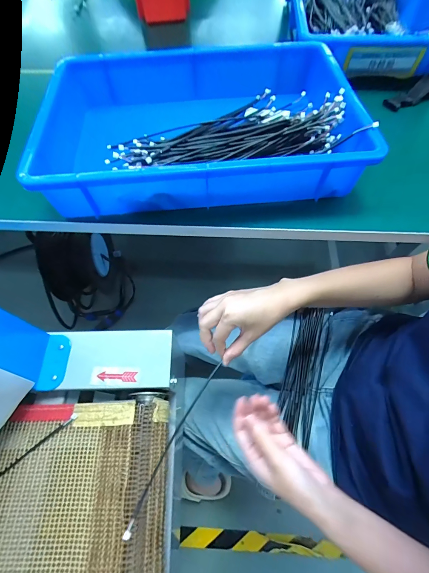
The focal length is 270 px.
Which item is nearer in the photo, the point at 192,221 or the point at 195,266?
the point at 192,221

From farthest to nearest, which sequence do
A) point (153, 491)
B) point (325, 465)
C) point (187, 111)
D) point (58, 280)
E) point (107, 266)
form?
point (107, 266) → point (58, 280) → point (187, 111) → point (325, 465) → point (153, 491)

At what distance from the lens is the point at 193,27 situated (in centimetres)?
73.4

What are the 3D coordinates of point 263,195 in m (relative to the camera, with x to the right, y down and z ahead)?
(0.065, -0.122, 0.365)

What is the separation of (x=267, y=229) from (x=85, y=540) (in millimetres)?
438

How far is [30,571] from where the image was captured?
1.029ft

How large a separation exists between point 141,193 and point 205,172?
89 millimetres

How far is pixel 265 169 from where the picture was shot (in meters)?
0.313

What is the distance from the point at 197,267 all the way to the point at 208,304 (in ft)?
2.468

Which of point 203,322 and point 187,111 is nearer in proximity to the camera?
point 203,322

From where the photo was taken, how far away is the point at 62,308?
1.034 m

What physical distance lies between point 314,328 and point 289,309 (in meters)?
0.177

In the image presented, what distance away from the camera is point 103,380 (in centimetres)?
39.4

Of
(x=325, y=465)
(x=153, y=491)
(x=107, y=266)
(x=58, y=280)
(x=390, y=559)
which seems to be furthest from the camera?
(x=107, y=266)

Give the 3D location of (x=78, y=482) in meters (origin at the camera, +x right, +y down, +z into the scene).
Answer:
(-0.174, 0.251, 0.350)

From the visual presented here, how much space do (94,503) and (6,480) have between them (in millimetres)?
125

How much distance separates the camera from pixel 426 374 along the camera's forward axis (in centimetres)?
29.6

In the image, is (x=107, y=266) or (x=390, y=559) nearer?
(x=390, y=559)

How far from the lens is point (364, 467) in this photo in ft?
1.165

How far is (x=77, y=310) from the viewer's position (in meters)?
1.063

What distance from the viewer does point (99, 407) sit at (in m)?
0.383

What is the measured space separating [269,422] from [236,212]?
27.7cm

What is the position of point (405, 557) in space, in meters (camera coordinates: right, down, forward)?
(0.182, 0.257, 0.259)
